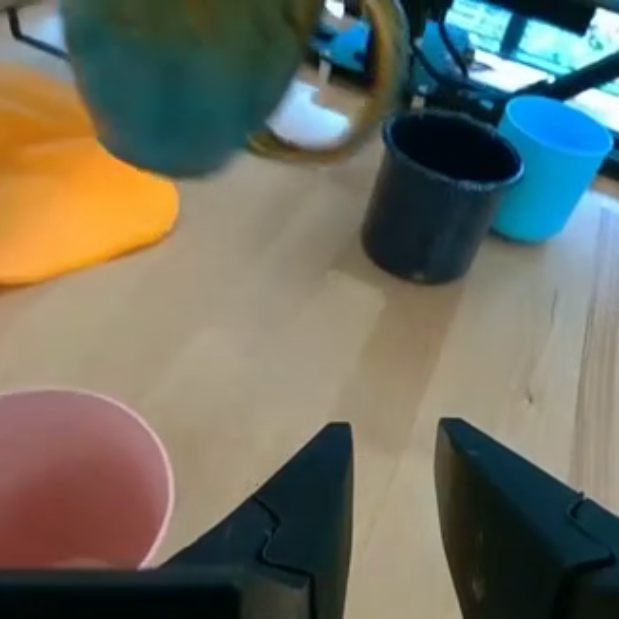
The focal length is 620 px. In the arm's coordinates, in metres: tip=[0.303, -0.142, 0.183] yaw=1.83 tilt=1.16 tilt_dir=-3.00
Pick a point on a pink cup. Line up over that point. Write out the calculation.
Pink cup: pixel (35, 485)
Where the gripper would land: below the picture
Error right in the picture ~ -0.086 m
Error up in the picture ~ 0.058 m
Picture right, in the arm's axes = (cos(yaw), sin(yaw)) = (cos(1.83), sin(1.83)) = (-0.256, 0.967)
Picture up, in the arm's axes = (-sin(yaw), cos(yaw)) = (-0.967, -0.256)
Move = error right * picture right + error up * picture up = -0.086 * (-0.256, 0.967) + 0.058 * (-0.967, -0.256) = (-0.034, -0.098) m
Target = tip + move = (0.303, -0.142) + (-0.034, -0.098) = (0.269, -0.240) m
Distance to move = sqrt((-0.034)**2 + (-0.098)**2) = 0.104 m
Lined up before the move (within 0.02 m)? 0.104 >= 0.02, so no
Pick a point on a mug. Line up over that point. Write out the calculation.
Mug: pixel (187, 65)
Where the gripper would land: below the picture
Error right in the picture ~ -0.060 m
Error up in the picture ~ 0.158 m
Picture right, in the arm's axes = (cos(yaw), sin(yaw)) = (cos(1.83), sin(1.83)) = (-0.256, 0.967)
Picture up, in the arm's axes = (-sin(yaw), cos(yaw)) = (-0.967, -0.256)
Move = error right * picture right + error up * picture up = -0.060 * (-0.256, 0.967) + 0.158 * (-0.967, -0.256) = (-0.137, -0.098) m
Target = tip + move = (0.303, -0.142) + (-0.137, -0.098) = (0.166, -0.240) m
Distance to move = sqrt((-0.137)**2 + (-0.098)**2) = 0.168 m
Lined up before the move (within 0.02 m)? 0.168 >= 0.02, so no
